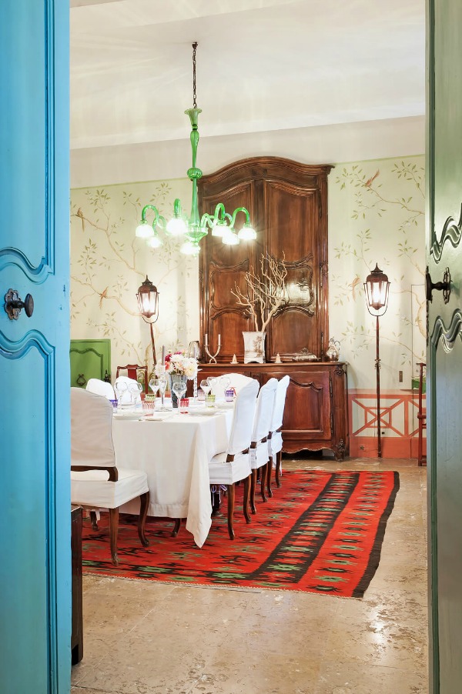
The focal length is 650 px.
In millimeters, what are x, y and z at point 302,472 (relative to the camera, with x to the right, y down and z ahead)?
(669, 1170, 6055)

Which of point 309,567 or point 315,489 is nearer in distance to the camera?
point 309,567

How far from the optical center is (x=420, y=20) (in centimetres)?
473

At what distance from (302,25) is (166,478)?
341 centimetres

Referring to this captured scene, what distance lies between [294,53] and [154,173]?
2.70m

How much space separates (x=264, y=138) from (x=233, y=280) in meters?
1.57

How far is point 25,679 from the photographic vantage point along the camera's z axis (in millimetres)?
1506

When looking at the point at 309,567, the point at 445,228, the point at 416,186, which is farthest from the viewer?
the point at 416,186

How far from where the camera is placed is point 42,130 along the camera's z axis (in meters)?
1.62

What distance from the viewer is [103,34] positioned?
4934mm

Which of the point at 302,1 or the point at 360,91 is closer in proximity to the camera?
the point at 302,1

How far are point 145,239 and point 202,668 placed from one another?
5777 mm

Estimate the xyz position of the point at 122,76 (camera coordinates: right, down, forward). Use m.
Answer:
(-0.97, -2.41, 5.80)

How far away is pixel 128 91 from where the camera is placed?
615cm

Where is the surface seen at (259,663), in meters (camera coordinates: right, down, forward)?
(0.10, 1.15, 2.36)

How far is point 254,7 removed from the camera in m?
4.13

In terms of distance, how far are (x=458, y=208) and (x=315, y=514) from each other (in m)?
3.64

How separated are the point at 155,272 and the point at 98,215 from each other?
3.28 feet

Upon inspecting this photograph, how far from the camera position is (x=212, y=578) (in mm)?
3262

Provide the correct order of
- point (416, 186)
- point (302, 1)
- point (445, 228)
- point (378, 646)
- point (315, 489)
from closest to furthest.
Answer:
point (445, 228) < point (378, 646) < point (302, 1) < point (315, 489) < point (416, 186)

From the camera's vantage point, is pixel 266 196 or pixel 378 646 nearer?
pixel 378 646

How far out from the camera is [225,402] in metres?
4.94

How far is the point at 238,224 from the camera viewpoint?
23.9 ft
